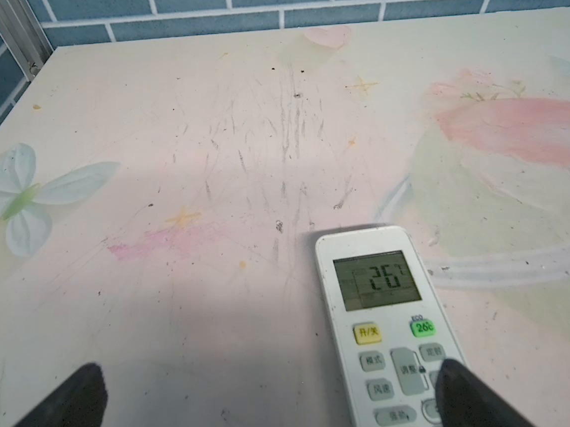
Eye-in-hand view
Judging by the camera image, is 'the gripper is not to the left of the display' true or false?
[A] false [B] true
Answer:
A
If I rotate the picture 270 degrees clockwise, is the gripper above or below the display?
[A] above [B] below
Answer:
B
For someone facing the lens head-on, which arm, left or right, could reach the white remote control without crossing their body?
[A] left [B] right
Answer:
A
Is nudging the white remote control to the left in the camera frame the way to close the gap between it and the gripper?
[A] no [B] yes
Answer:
B
